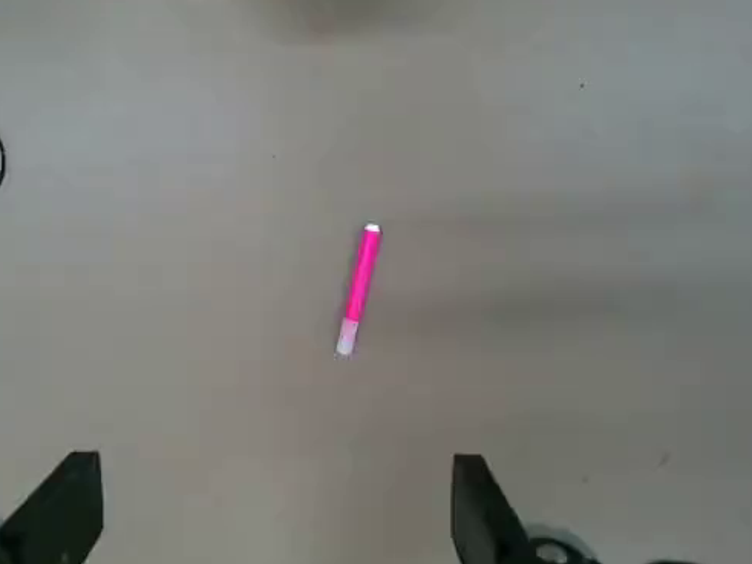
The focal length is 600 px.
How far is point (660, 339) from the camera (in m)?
0.599
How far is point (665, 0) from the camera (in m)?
0.545
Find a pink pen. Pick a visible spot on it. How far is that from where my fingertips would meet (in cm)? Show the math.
Where the fingertips would meet: at (280, 463), depth ≈ 15.6 cm
Pink pen: at (368, 247), depth ≈ 57.4 cm
Ahead = object depth - fingertip depth = 57.4 - 15.6 = 41.8 cm
Right of the fingertips ≈ 6.2 cm
Down from the fingertips ≈ -7.3 cm
Total distance = sqrt(ahead^2 + right^2 + down^2) = sqrt(41.8^2 + 6.2^2 + (-7.3)^2) = 42.9 cm
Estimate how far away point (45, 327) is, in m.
0.602
